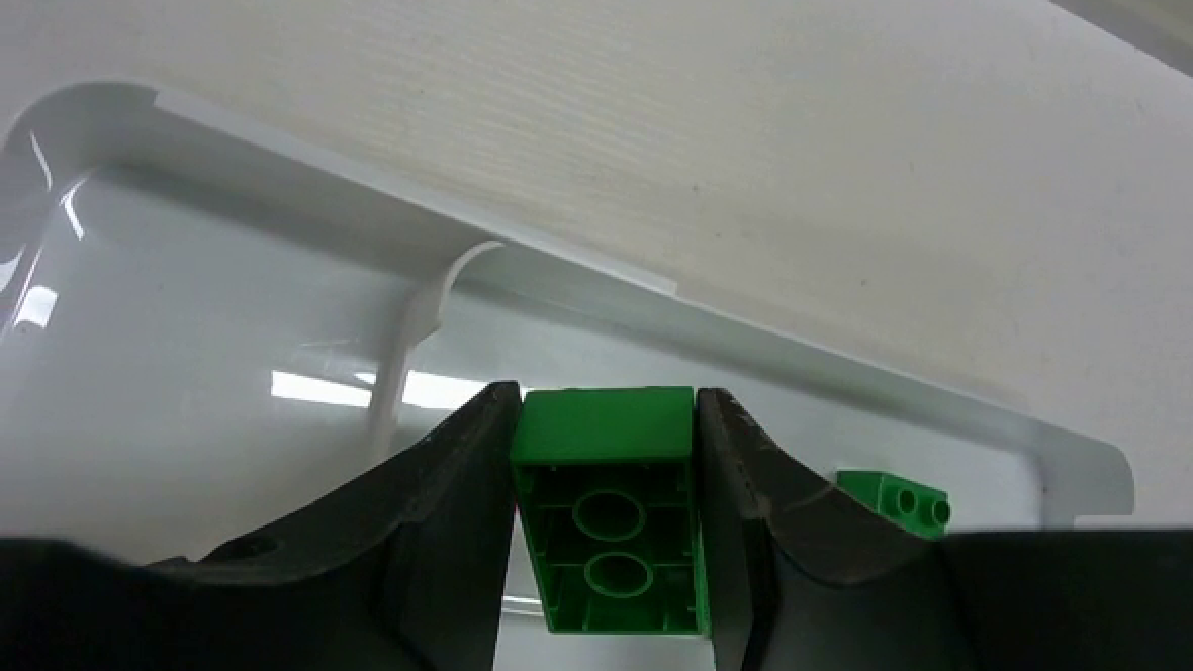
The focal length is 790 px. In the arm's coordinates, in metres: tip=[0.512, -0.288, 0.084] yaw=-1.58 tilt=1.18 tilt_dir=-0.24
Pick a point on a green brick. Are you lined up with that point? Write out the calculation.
Green brick: at (599, 455)
Spot straight below the gripper: (620, 402)
Offset right in the image ≈ -0.011 m
Offset up in the image ≈ -0.011 m
Image right, in the arm's axes = (cos(yaw), sin(yaw)) = (cos(-1.58), sin(-1.58)) = (-0.009, -1.000)
Image up, in the arm's axes = (-sin(yaw), cos(yaw)) = (1.000, -0.009)
Move = offset right × image right + offset up × image up = -0.011 × (-0.009, -1.000) + (-0.011) × (1.000, -0.009) = (-0.011, 0.011) m
Target = tip + move = (0.512, -0.288) + (-0.011, 0.011) = (0.501, -0.277) m
Length of the move = √((-0.011)² + 0.011²) = 0.016 m
Lined up (within 0.02 m)? 0.016 < 0.02, so yes
